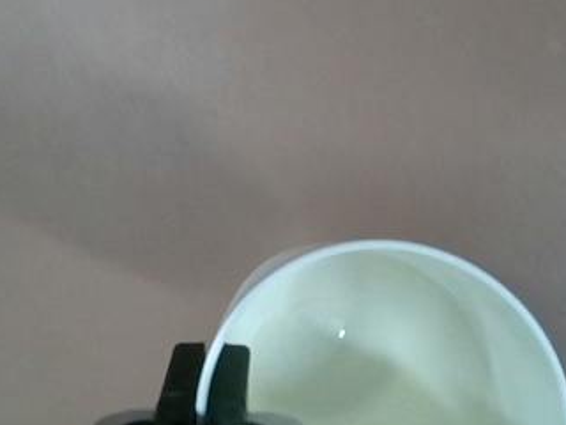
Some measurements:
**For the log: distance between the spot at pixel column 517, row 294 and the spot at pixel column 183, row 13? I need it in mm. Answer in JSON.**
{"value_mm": 182}

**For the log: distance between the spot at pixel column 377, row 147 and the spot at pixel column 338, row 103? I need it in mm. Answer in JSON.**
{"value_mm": 24}

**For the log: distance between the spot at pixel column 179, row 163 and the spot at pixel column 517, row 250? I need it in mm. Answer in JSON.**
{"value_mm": 145}

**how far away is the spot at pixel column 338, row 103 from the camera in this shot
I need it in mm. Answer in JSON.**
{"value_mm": 284}

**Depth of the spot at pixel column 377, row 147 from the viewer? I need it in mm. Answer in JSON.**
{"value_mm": 286}

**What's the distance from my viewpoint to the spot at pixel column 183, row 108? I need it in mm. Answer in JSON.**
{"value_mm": 286}

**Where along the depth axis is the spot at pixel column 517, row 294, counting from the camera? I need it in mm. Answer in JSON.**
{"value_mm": 292}

